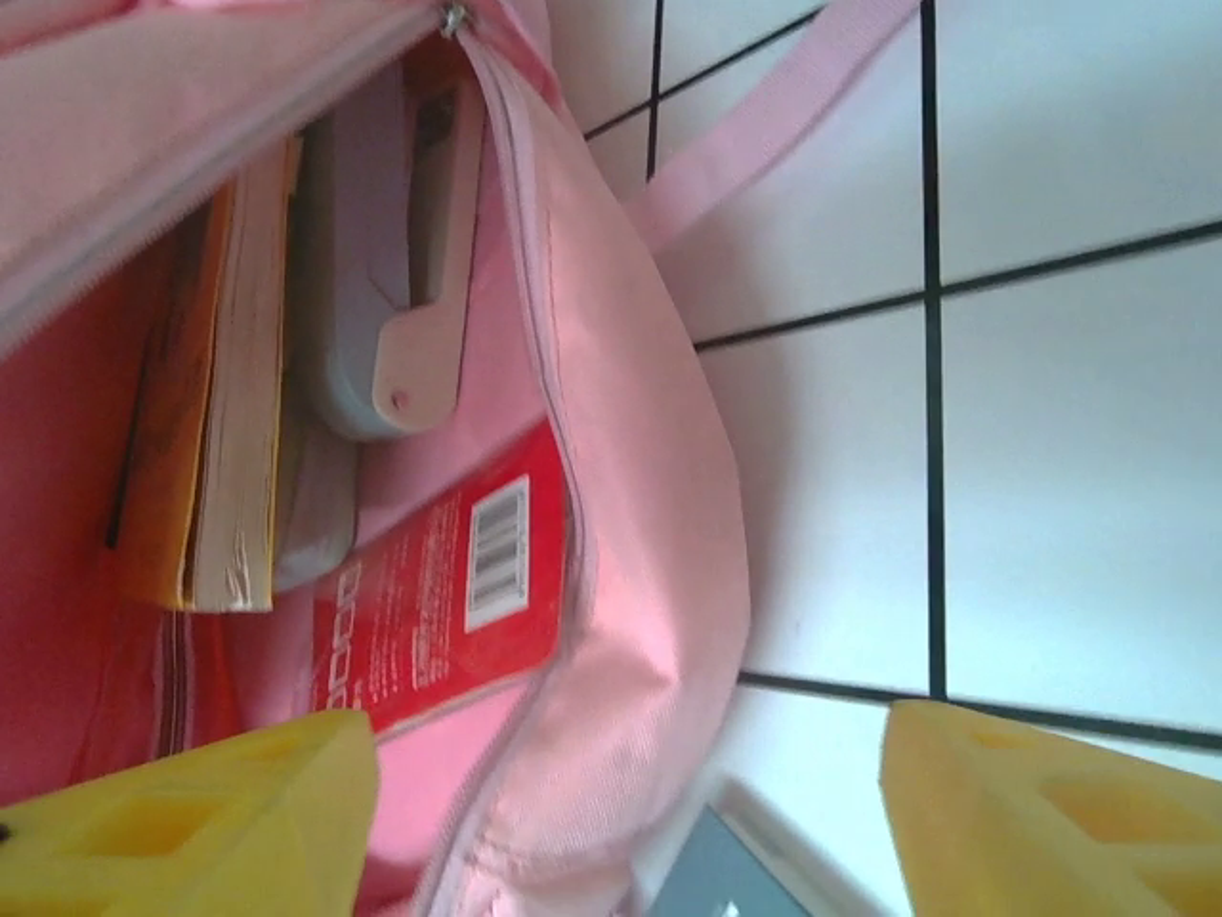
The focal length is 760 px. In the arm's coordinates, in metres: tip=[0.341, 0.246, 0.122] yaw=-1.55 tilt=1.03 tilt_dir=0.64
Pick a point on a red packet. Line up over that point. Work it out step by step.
Red packet: at (443, 610)
Going straight down, the gripper lands at: (967, 721)
Offset right in the picture ≈ -0.135 m
Offset up in the picture ≈ 0.034 m
Picture right, in the arm's axes = (cos(yaw), sin(yaw)) = (cos(-1.55), sin(-1.55)) = (0.021, -1.000)
Picture up, in the arm's axes = (-sin(yaw), cos(yaw)) = (1.000, 0.021)
Move = offset right × picture right + offset up × picture up = -0.135 × (0.021, -1.000) + 0.034 × (1.000, 0.021) = (0.031, 0.136) m
New position = tip + move = (0.341, 0.246) + (0.031, 0.136) = (0.372, 0.382) m
Distance to move = √(0.031² + 0.136²) = 0.139 m
Lined up before the move (within 0.02 m)? 0.139 ≥ 0.02, so no
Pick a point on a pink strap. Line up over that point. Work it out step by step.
Pink strap: at (766, 125)
Going straight down, the gripper lands at: (967, 721)
Offset right in the picture ≈ -0.029 m
Offset up in the picture ≈ 0.177 m
Picture right, in the arm's axes = (cos(yaw), sin(yaw)) = (cos(-1.55), sin(-1.55)) = (0.021, -1.000)
Picture up, in the arm's axes = (-sin(yaw), cos(yaw)) = (1.000, 0.021)
Move = offset right × picture right + offset up × picture up = -0.029 × (0.021, -1.000) + 0.177 × (1.000, 0.021) = (0.176, 0.033) m
New position = tip + move = (0.341, 0.246) + (0.176, 0.033) = (0.517, 0.279) m
Distance to move = √(0.176² + 0.033²) = 0.179 m
Lined up before the move (within 0.02 m)? 0.179 ≥ 0.02, so no
